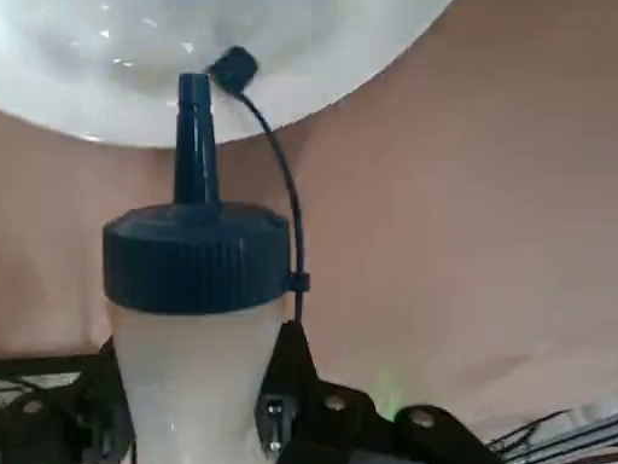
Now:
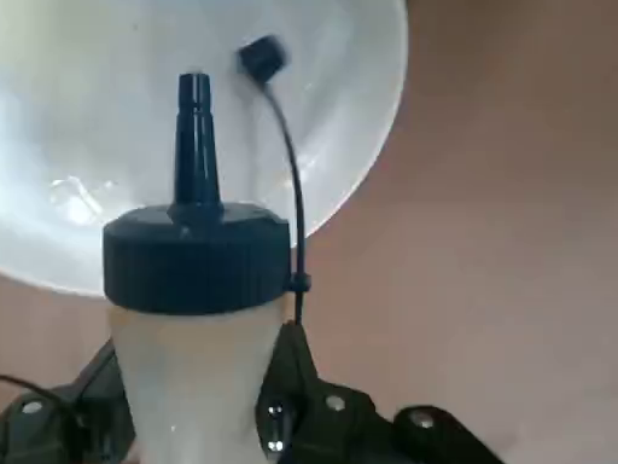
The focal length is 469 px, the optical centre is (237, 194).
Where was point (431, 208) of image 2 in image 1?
[517, 70]
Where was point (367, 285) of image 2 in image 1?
[418, 167]
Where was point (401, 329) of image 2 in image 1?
[446, 225]
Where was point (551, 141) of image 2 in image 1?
out of view
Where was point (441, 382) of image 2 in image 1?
[475, 289]
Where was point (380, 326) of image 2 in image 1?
[423, 220]
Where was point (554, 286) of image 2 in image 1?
out of view
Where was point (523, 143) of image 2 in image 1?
out of view
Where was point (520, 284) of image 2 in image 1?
[594, 183]
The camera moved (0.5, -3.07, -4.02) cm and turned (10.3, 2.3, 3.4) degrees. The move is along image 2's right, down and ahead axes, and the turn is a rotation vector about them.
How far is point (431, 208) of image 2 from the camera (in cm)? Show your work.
In image 1: (517, 70)
Lens distortion: small
Without the rotation = (517, 70) rotated by (-10.3, -2.3, -3.4) degrees = (479, 144)
Parallax in y = 144 - 208 = -64 px
Pixels from centre = 144 - 194 = -50 px
Depth = (focal length * move down - pixels from centre * move ahead) / parallax = (469 * (-3.07) - (-50) * (-4.02)) / (-64) = (-1439.83 - 201) / (-64) = -1640.83 / (-64) = 25.6 cm
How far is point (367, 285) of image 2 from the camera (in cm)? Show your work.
In image 1: (418, 167)
Lens distortion: small
Without the rotation = (418, 167) rotated by (-10.3, -2.3, -3.4) degrees = (398, 241)
Parallax in y = 241 - 285 = -44 px
Pixels from centre = 241 - 194 = 47 px
Depth = (focal length * move down - pixels from centre * move ahead) / parallax = (469 * (-3.07) - 47 * (-4.02)) / (-44) = (-1439.83 - (-188.94)) / (-44) = -1250.89 / (-44) = 28.4 cm
